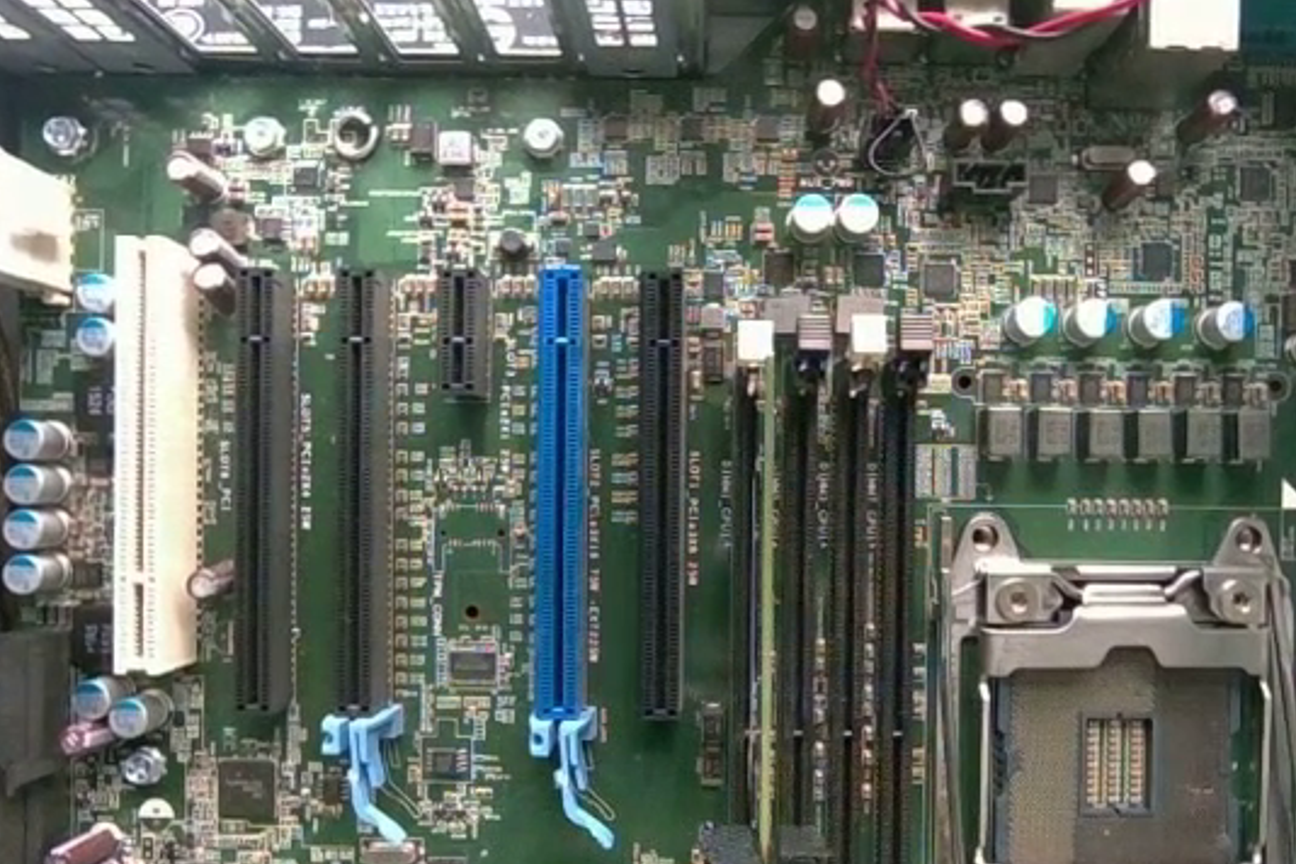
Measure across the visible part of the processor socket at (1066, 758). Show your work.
True size ≈ 7.5 cm
Edge pixels: (935, 756), (1291, 762)
Apparent size = √((1291 − 935)² + (762 − 756)²) = 356 px
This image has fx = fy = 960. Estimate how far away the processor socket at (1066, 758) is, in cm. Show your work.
Distance from the camera = focal length × true size ÷ apparent size = 960 × 7.5 ÷ 356 = 20.2 cm
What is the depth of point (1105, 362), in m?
0.200
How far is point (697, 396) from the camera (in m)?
0.200
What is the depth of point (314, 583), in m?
0.199
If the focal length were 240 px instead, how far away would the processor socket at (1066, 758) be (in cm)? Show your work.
Distance from the camera = focal length × true size ÷ apparent size = 240 × 7.5 ÷ 356 = 5.1 cm
